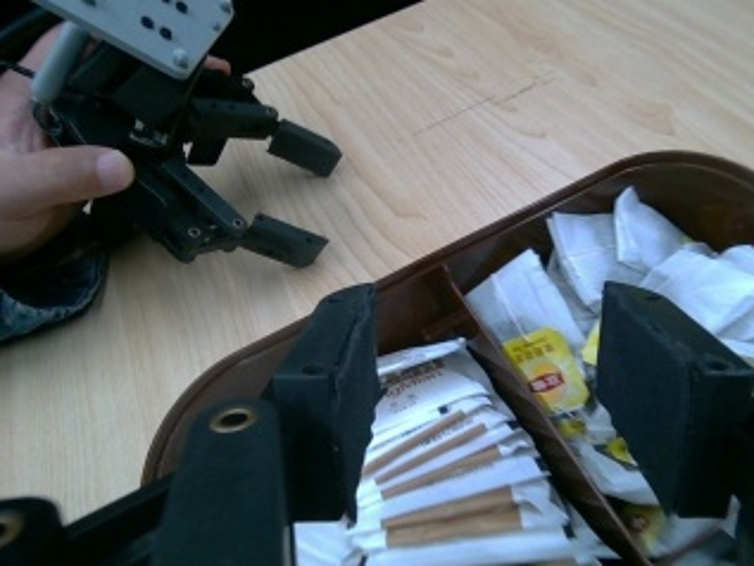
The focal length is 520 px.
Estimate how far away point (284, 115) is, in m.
0.376
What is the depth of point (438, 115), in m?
0.352
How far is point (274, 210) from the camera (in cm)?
31.9
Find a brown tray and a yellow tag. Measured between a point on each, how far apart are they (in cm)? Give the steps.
Brown tray: at (719, 200), depth ≈ 21.8 cm
Yellow tag: at (538, 350), depth ≈ 20.0 cm
Offset in the image plane ≈ 10.1 cm
Depth offset = 21.8 − 20.0 = 1.8 cm
Straight-line distance = √(offset in the image plane² + depth offset²) = √(10.1² + 1.8²) = 10.3 cm
